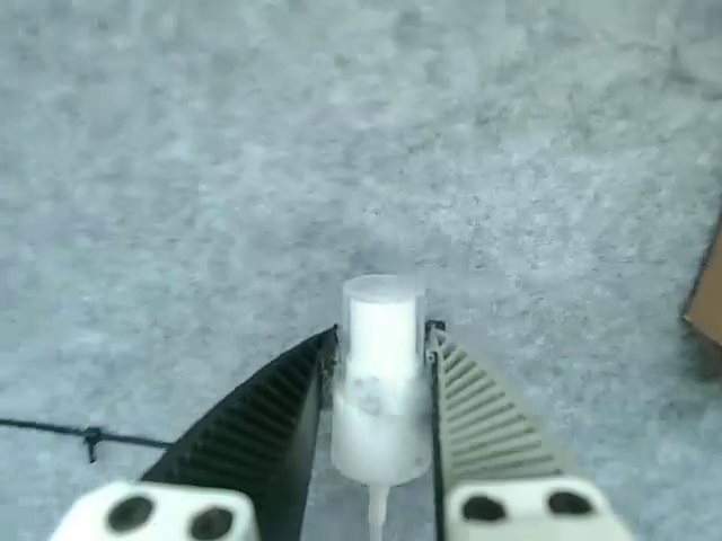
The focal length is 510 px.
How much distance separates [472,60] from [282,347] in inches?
3.70

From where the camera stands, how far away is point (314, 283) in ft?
0.47

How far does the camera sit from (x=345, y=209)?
13.5 cm

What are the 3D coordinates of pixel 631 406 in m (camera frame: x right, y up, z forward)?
(0.081, -0.041, 0.153)

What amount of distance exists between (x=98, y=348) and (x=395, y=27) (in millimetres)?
126

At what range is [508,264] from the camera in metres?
0.14

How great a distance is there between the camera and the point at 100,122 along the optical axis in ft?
0.43

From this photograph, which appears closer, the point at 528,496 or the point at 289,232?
the point at 528,496

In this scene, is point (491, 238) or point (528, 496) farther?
point (491, 238)

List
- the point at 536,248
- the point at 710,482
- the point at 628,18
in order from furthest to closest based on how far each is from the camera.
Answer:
the point at 710,482, the point at 536,248, the point at 628,18

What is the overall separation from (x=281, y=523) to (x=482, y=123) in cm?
9.8

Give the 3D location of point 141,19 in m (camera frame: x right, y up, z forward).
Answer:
(-0.052, 0.059, 0.121)

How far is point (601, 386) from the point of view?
5.95 inches

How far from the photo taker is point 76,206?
0.14 metres

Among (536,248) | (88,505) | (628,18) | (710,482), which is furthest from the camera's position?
(710,482)

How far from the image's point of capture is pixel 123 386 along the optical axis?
16.3 cm

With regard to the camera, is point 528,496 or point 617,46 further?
point 617,46

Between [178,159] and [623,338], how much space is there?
0.13m

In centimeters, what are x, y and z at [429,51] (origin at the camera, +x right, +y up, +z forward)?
(1.6, 5.1, 11.9)

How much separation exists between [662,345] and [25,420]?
202 millimetres

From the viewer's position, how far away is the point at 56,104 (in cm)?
13.0

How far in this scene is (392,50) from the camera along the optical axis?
0.12 m
